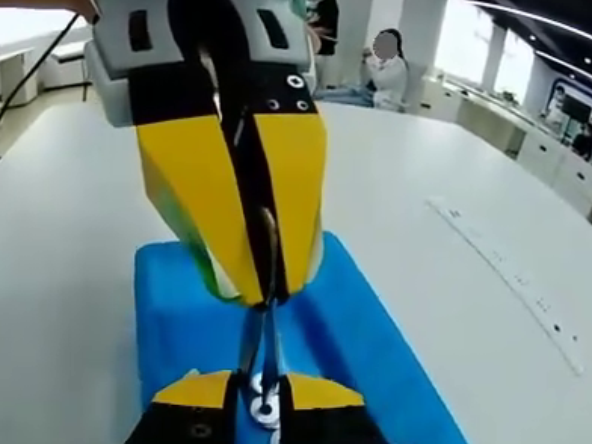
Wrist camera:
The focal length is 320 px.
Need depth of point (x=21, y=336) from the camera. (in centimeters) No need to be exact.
14 cm
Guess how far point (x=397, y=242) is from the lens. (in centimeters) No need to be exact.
31 cm
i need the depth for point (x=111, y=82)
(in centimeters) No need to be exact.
7 cm
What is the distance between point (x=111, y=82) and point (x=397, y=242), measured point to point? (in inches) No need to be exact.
11 in
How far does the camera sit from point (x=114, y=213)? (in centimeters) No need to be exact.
26 cm
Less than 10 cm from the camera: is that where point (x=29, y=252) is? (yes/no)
no
